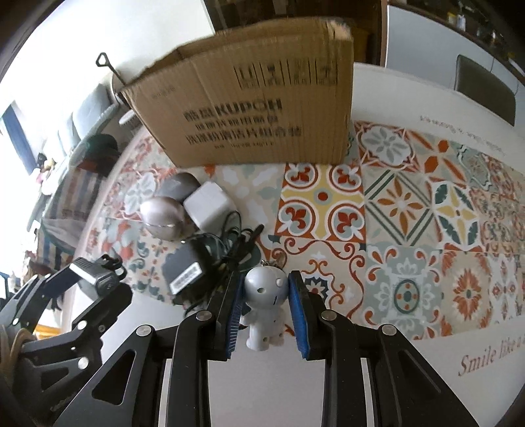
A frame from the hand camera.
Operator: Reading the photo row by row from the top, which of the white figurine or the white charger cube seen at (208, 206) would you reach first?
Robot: the white charger cube
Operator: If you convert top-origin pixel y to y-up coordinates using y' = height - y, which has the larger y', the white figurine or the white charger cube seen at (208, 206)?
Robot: the white charger cube
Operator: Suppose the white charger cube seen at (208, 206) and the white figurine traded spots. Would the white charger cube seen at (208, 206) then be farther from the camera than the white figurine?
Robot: no
